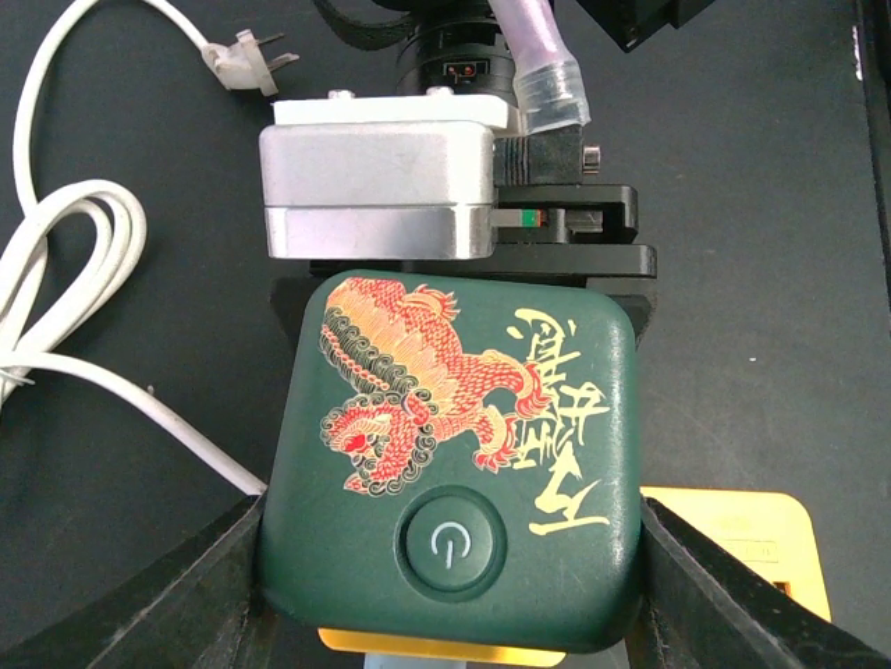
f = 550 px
<question>Give the position of the white plug in the camera frame (x forward, y left, z up), in inches.</question>
<answer>(11.7, 4.5, 5.9)</answer>
